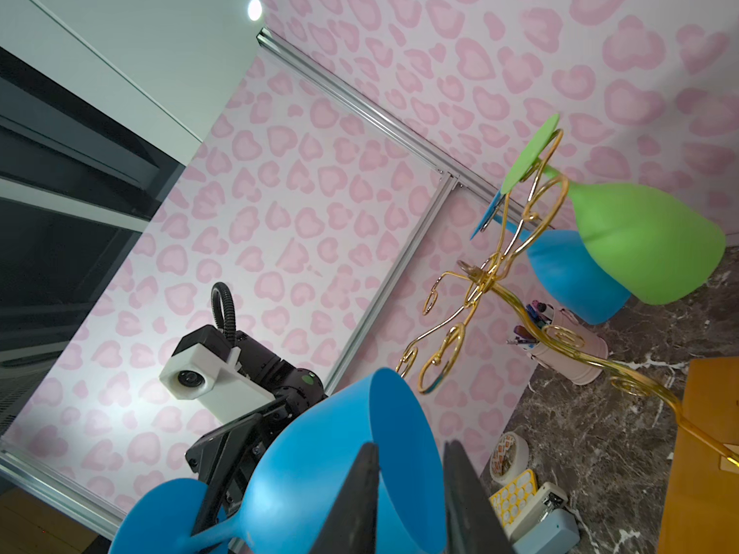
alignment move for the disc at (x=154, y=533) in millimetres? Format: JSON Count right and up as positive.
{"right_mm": -148, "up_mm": -124}
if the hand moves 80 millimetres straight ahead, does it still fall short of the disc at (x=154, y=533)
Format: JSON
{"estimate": false}
